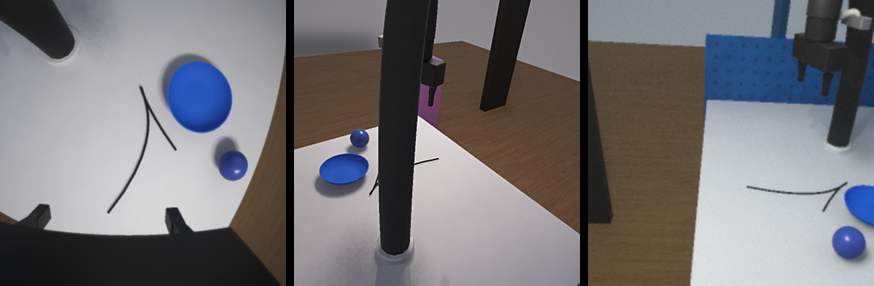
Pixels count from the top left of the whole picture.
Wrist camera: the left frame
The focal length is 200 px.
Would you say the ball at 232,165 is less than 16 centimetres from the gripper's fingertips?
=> no
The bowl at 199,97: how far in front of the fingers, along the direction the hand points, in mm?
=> 274 millimetres.
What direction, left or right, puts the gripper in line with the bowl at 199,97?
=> Pretty sure it's right.
